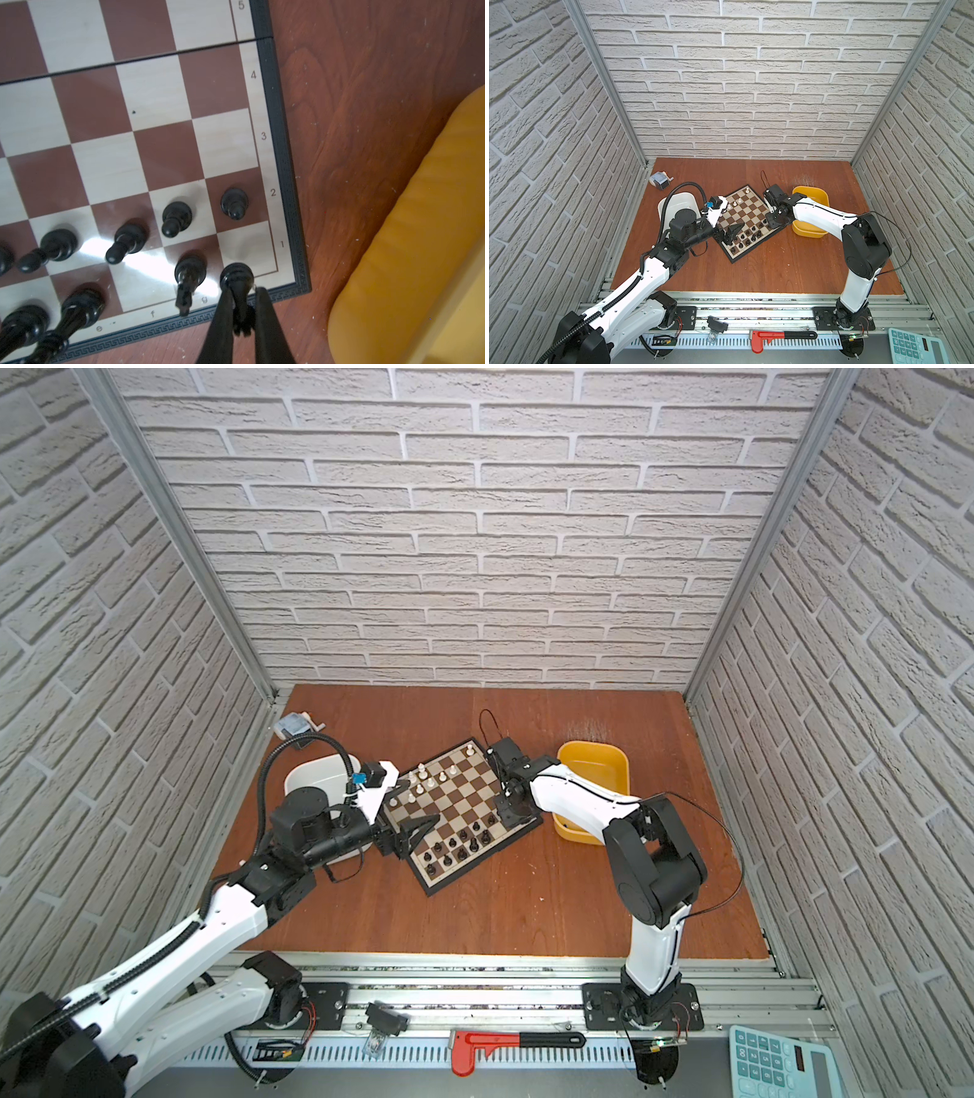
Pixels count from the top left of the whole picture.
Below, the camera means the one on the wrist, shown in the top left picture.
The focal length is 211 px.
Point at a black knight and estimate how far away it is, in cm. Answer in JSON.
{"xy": [190, 273], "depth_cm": 11.3}
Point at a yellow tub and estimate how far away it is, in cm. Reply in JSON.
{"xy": [459, 224], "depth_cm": 10.2}
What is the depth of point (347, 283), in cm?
15.1
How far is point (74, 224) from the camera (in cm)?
11.4
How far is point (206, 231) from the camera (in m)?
0.12
